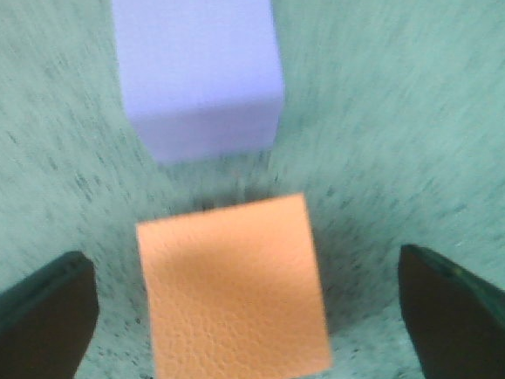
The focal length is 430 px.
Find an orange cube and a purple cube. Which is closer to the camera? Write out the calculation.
Orange cube: at (238, 319), depth: about 14.2 cm
Purple cube: at (201, 79), depth: about 16.3 cm
Comparison: 14.2 < 16.3
Answer: orange cube
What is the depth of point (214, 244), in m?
0.148
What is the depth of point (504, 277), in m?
0.205
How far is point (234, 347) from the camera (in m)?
0.140
